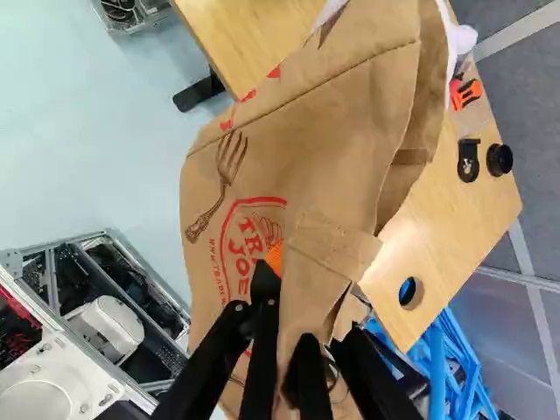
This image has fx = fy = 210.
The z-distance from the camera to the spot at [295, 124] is 132 mm.
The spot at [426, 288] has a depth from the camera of 507 mm.
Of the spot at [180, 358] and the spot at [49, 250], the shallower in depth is the spot at [49, 250].
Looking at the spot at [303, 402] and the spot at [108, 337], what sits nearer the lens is the spot at [303, 402].
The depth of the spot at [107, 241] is 803 mm.
